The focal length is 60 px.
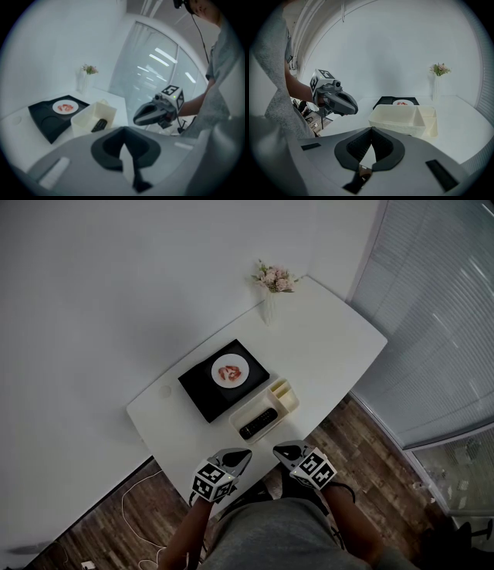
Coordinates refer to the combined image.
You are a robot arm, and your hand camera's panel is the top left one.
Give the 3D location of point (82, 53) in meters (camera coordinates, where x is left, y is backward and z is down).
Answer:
(0.413, -0.432, -0.455)

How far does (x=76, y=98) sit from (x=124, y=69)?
0.844m

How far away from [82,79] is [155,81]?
118.1 cm

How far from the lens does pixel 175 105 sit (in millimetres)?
142

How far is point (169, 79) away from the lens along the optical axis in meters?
0.994

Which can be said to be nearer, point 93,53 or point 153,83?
point 93,53

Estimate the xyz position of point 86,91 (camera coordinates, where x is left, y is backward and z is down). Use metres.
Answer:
(0.375, -0.540, -0.072)

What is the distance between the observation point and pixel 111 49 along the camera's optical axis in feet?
2.690

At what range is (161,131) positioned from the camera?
1.342 m

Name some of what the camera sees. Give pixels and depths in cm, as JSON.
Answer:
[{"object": "remote control", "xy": [99, 125], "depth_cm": 24.8}, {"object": "container", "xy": [100, 111], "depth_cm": 30.4}]

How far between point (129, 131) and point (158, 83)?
118.9cm

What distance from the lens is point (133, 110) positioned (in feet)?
3.624

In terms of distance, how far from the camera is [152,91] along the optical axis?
103.7cm

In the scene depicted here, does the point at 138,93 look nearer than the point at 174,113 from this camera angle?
No

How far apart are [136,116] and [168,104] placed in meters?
0.113

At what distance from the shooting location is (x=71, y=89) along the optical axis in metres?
0.493

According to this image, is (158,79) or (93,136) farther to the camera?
(158,79)

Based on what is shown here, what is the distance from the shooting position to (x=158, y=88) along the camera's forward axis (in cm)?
102.9
